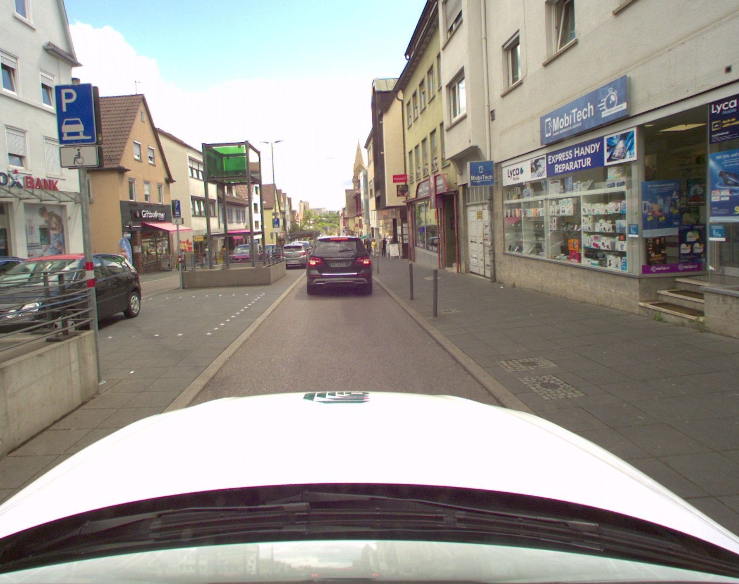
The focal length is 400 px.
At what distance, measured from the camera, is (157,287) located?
53.1 ft

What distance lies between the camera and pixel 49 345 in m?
3.52

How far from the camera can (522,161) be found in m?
9.82

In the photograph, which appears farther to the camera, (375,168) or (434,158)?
(375,168)

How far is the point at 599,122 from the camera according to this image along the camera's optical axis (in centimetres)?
685

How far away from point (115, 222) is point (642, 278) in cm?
2453

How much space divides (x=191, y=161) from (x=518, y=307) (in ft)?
111

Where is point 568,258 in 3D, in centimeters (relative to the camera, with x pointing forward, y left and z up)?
(864, -403, 73)

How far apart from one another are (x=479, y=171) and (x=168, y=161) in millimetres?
30297

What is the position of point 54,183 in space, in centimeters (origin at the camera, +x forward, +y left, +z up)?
(1525, 1324, 446)

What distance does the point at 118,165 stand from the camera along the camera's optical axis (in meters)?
21.5

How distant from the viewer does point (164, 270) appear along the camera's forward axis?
27.1 m

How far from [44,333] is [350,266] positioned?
7.82 metres

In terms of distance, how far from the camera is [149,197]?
25381 millimetres

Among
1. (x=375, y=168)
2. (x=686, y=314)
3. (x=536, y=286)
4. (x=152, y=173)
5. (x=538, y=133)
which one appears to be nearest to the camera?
(x=686, y=314)

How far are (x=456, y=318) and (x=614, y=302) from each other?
256cm

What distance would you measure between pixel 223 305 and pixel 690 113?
9.39 meters

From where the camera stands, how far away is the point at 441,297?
10.4m

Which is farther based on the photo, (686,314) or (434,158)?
(434,158)

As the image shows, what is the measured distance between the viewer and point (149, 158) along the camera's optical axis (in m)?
25.8

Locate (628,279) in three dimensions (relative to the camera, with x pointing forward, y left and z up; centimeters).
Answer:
(687, -410, 23)

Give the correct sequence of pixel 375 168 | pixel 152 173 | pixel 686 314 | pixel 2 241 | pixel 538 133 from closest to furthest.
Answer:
pixel 686 314, pixel 538 133, pixel 2 241, pixel 152 173, pixel 375 168

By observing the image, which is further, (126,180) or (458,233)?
(126,180)
